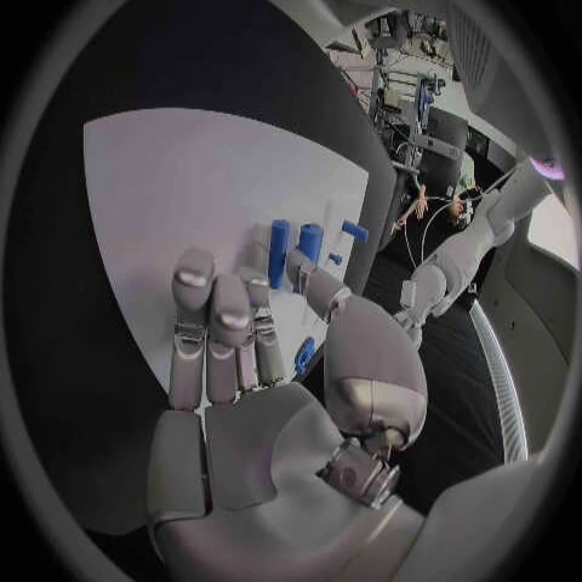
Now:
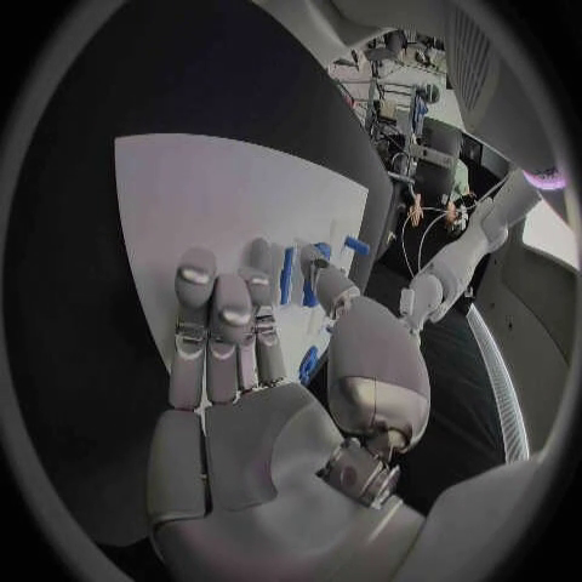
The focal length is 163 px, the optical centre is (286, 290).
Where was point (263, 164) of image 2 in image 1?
[246, 137]
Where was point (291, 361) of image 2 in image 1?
[288, 355]
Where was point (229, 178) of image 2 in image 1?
[206, 153]
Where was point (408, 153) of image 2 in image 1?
[412, 143]
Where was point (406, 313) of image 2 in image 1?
[407, 306]
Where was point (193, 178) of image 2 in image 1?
[165, 154]
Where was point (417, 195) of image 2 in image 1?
[422, 186]
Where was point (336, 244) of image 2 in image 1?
[333, 228]
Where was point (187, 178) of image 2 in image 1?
[158, 155]
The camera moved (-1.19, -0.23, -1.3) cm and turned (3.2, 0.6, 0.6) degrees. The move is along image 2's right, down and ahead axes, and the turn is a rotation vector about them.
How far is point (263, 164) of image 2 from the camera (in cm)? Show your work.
In image 1: (246, 137)
Lens distortion: too large to triangulate
Depth by eye: about 10.6 cm
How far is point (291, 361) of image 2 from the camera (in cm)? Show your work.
In image 1: (288, 355)
Lens distortion: too large to triangulate
Depth by eye: about 28.3 cm
